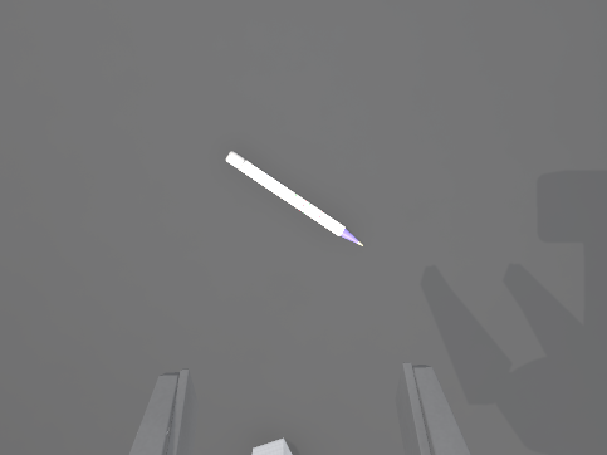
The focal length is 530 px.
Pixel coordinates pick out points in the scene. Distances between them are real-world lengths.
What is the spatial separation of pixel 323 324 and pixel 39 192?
21.9 cm

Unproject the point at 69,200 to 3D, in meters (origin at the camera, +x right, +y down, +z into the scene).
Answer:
(-0.158, -0.018, 0.358)

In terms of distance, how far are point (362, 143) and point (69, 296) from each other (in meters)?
0.235

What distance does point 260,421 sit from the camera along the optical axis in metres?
0.427

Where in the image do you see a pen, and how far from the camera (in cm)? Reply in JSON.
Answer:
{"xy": [289, 196], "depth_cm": 35.4}

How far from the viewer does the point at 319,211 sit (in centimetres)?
36.0

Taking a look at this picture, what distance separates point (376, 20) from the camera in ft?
1.066

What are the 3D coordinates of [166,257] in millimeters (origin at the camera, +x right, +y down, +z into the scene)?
(-97, 21, 374)

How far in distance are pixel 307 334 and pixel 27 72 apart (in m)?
0.257

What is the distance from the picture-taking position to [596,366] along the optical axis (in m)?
0.419

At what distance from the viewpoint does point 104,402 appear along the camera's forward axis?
416 millimetres

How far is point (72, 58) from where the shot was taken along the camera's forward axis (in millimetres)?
327

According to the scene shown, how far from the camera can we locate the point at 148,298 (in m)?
0.385

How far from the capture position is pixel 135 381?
41.0 cm
